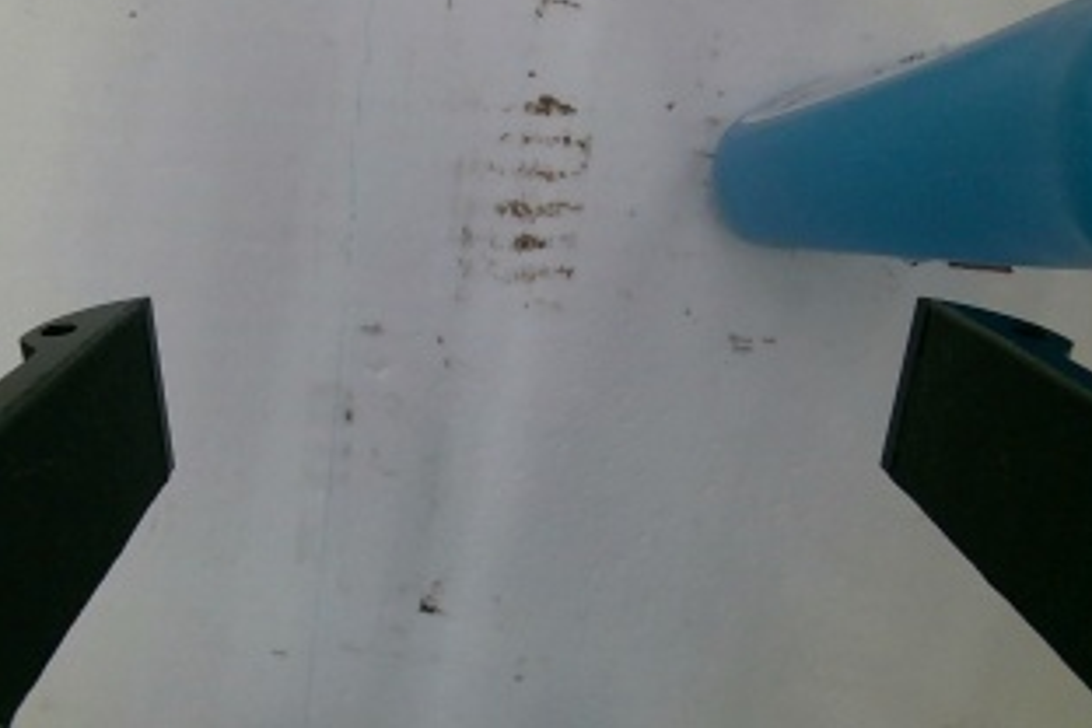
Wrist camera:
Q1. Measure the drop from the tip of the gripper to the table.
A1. Roughly 14.7 centimetres

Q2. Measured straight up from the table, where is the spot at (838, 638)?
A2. Roughly 0.0 centimetres

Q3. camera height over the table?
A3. Roughly 25.9 centimetres

